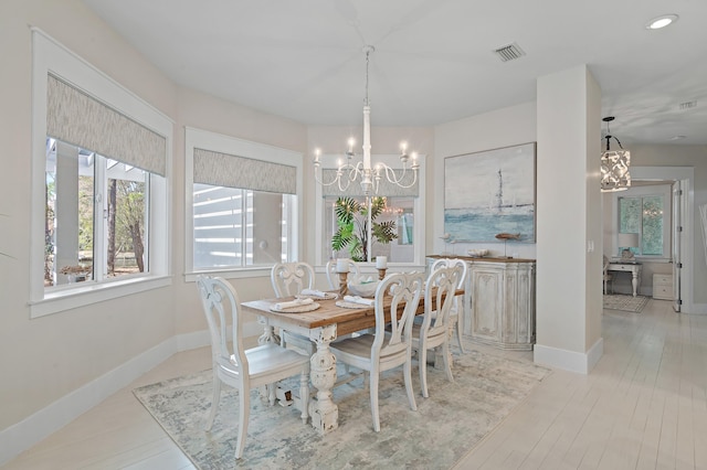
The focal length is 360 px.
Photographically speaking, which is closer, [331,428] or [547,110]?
[331,428]

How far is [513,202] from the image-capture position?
14.6ft

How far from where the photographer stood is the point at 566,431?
7.62 feet

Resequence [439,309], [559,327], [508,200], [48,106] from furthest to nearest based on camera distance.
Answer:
[508,200] → [559,327] → [439,309] → [48,106]

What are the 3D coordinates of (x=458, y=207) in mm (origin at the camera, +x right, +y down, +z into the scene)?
(1432, -367, 4930)

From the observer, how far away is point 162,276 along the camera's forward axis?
3.65 m

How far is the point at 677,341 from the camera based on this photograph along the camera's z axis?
445 cm

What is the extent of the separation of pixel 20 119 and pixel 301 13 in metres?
1.86

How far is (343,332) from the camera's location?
2.42 meters

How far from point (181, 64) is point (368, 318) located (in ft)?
9.50

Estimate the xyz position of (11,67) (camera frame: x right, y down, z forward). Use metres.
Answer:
(-1.90, -0.93, 2.02)

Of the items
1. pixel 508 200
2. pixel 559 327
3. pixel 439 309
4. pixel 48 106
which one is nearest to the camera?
pixel 48 106

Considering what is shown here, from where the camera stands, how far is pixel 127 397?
2.78 meters

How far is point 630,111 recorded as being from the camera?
14.9 feet

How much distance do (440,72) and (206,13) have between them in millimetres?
2116

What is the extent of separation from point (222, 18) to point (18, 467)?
3040 mm

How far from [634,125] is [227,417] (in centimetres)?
606

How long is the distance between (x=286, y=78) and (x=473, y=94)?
6.76 feet

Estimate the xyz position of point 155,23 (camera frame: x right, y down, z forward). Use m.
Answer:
(-1.50, -1.60, 2.74)

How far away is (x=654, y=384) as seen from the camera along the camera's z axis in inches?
122

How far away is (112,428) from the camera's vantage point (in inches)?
92.4

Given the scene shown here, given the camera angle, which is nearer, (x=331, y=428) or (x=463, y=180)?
(x=331, y=428)

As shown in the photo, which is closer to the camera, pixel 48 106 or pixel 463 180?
pixel 48 106
